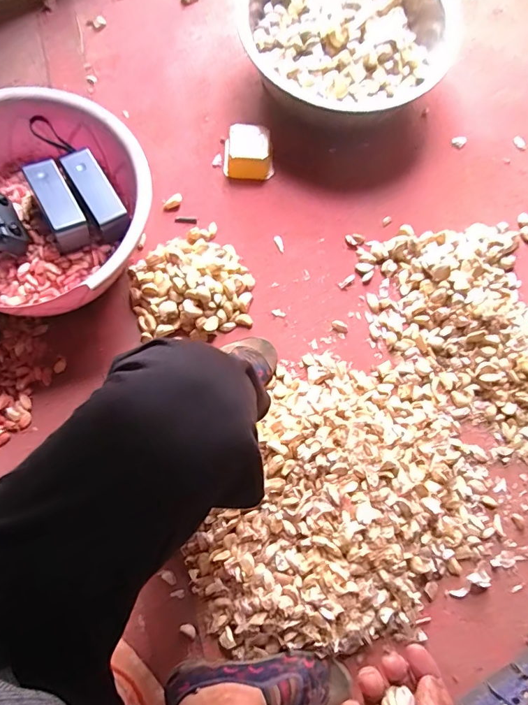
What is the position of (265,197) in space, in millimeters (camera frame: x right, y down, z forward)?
(0, -282, 827)

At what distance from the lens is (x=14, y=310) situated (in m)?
0.610

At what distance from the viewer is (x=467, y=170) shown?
2.877ft

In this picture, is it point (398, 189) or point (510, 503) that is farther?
point (398, 189)

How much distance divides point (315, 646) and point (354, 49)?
0.990 m

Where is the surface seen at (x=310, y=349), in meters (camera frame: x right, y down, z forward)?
(0.076, -0.002, 0.720)

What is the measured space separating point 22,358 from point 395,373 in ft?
1.981

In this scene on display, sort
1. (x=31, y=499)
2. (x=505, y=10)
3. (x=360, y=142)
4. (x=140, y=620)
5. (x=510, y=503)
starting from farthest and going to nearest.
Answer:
(x=505, y=10)
(x=360, y=142)
(x=510, y=503)
(x=140, y=620)
(x=31, y=499)

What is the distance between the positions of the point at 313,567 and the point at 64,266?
582 mm

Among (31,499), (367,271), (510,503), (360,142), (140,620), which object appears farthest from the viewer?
(360,142)

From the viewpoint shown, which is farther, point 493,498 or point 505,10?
point 505,10

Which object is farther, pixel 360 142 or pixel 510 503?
pixel 360 142

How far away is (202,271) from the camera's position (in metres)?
0.706

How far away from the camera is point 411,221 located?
2.718 ft

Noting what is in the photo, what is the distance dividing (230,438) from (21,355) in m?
0.585

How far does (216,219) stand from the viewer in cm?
79.5

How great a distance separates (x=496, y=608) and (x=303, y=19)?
42.00 inches

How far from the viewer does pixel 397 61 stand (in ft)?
2.788

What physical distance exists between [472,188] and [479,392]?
1.340ft

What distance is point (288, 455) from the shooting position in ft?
1.980

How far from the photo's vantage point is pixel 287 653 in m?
0.538

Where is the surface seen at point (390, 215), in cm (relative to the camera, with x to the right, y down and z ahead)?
(23.1, -24.6, 82.5)

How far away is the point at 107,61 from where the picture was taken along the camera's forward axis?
36.15 inches
